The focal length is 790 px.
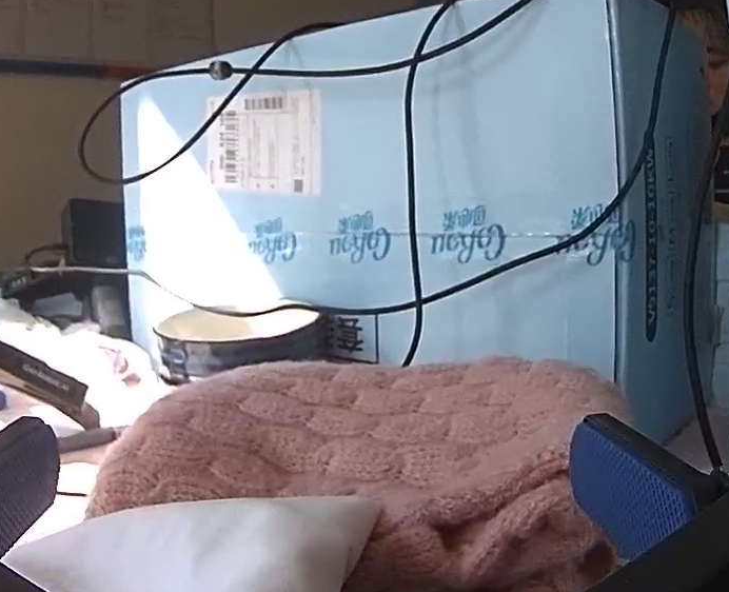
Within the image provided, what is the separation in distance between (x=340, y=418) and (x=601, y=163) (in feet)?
0.629

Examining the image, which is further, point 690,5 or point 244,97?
point 244,97

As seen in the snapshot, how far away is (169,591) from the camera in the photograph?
0.218m

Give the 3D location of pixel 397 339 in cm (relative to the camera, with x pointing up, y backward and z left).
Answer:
(-2.8, -50.2, -2.1)

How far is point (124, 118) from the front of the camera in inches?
25.84

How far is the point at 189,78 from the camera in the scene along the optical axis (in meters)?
0.571

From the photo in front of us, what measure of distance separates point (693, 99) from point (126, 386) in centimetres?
47.3

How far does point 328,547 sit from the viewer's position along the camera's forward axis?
20.9 centimetres

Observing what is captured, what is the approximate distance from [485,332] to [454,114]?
0.128 m

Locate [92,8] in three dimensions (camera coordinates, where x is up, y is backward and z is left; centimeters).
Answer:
(82.0, -206.1, 78.1)

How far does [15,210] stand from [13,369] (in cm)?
165.1

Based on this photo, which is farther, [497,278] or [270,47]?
[270,47]

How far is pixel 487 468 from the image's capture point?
0.268 m

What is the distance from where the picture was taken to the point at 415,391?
33.4cm

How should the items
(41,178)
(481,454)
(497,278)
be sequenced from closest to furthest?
(481,454) → (497,278) → (41,178)

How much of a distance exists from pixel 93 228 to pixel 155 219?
11.0cm

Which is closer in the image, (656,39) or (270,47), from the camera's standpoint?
(656,39)

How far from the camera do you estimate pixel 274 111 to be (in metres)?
0.549

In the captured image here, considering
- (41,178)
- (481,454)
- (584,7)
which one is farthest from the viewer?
(41,178)

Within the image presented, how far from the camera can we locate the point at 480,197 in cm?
44.5

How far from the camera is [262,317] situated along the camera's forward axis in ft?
1.717

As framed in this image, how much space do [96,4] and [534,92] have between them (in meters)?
2.014

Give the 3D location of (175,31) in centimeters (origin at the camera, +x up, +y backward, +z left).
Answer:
(82.0, -230.1, 58.6)
